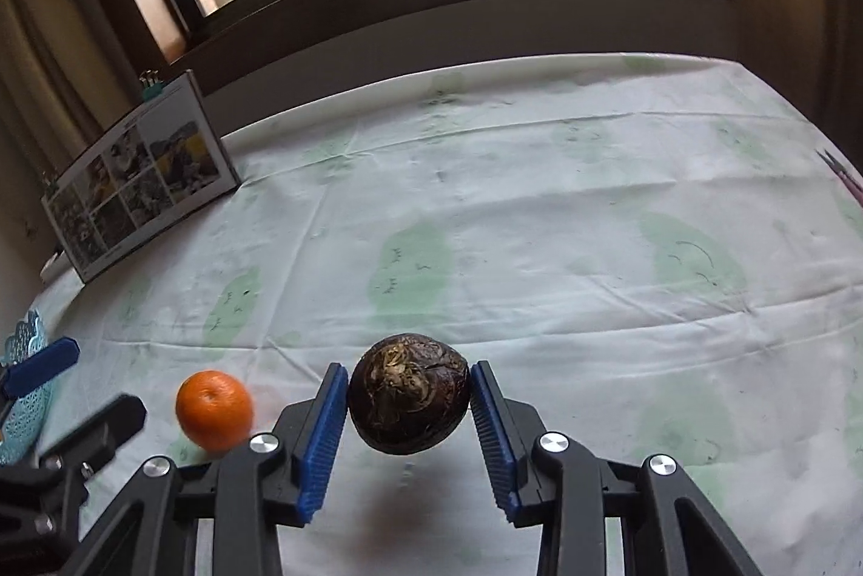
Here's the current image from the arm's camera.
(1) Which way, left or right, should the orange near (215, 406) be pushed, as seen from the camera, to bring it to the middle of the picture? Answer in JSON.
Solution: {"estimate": "right"}
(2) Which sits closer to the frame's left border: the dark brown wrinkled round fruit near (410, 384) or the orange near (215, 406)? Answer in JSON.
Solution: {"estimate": "the orange"}
